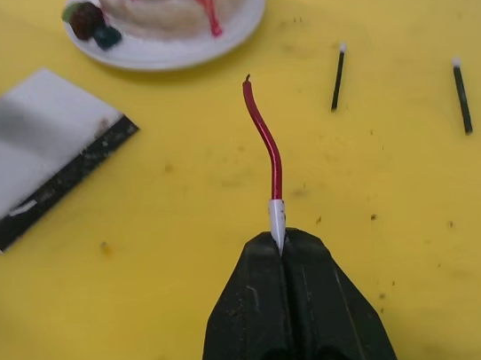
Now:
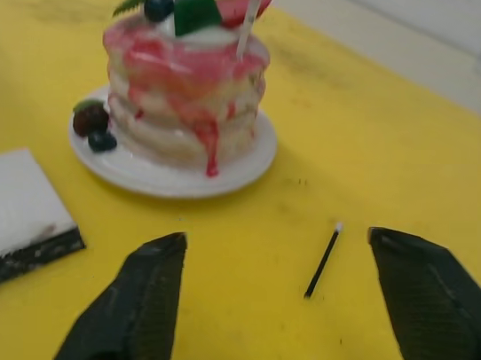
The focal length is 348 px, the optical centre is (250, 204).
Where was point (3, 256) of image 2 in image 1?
[81, 153]
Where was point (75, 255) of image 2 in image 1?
[134, 137]
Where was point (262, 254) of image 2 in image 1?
[285, 89]
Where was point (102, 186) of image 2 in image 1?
[125, 78]
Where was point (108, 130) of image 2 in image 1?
[108, 24]
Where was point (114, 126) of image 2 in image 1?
[111, 18]
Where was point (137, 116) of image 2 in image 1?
out of view
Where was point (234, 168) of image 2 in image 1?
[234, 22]
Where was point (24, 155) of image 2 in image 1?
[45, 73]
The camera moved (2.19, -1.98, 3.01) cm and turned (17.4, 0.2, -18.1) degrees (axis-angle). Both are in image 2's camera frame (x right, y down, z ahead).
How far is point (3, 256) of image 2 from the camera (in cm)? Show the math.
Match in image 1: (81, 153)
Lens distortion: small
Without the rotation = (81, 153) rotated by (-17.4, -0.2, 18.1) degrees = (90, 208)
Shift in x = 90 - 3 = 87 px
Pixels from centre = 90 - 250 = -160 px
Depth = (focal length · move right - pixels from centre · move ahead) / shift = (348 · 2.19 - (-160) · 3.01) / 87 = (762.12 - (-481.6)) / 87 = 1243.72 / 87 = 14.3 cm
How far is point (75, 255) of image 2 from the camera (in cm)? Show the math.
Match in image 1: (134, 137)
Lens distortion: small
Without the rotation = (134, 137) rotated by (-17.4, -0.2, 18.1) degrees = (145, 210)
Shift in x = 145 - 75 = 70 px
Pixels from centre = 145 - 250 = -105 px
Depth = (focal length · move right - pixels from centre · move ahead) / shift = (348 · 2.19 - (-105) · 3.01) / 70 = (762.12 - (-316.05)) / 70 = 1078.17 / 70 = 15.4 cm
